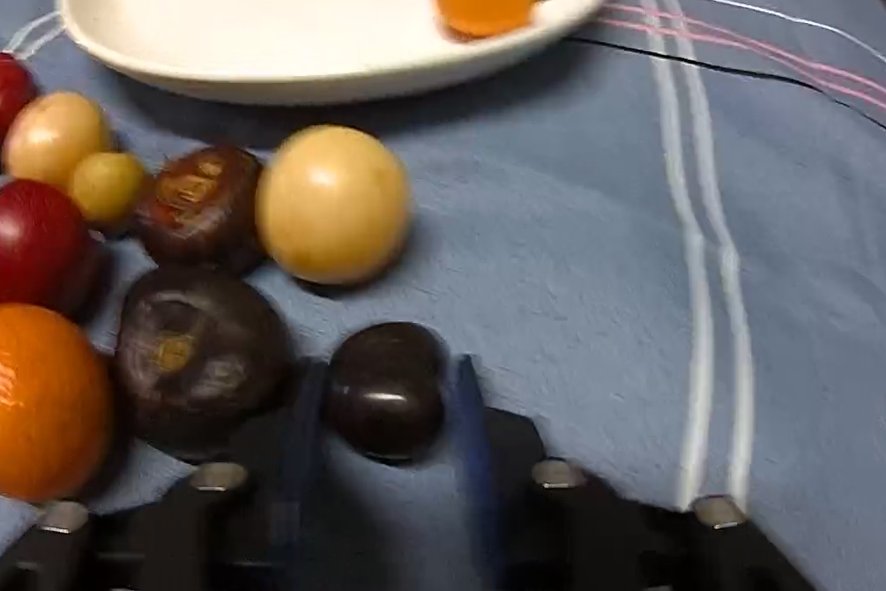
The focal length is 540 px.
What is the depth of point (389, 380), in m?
0.108
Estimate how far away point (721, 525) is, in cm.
6.2
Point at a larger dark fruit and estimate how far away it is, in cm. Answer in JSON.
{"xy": [197, 361], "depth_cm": 10.6}
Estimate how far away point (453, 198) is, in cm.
15.3
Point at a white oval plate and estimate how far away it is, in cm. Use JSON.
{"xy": [187, 11], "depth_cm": 21.9}
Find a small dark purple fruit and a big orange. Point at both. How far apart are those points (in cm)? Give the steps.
Small dark purple fruit: at (387, 401), depth ≈ 10.6 cm
Big orange: at (25, 399), depth ≈ 8.6 cm
Offset across the image ≈ 7.2 cm
Depth offset = 10.6 − 8.6 = 2.0 cm
Distance = √(offset across the image² + depth offset²) = √(7.2² + 2.0²) = 7.5 cm
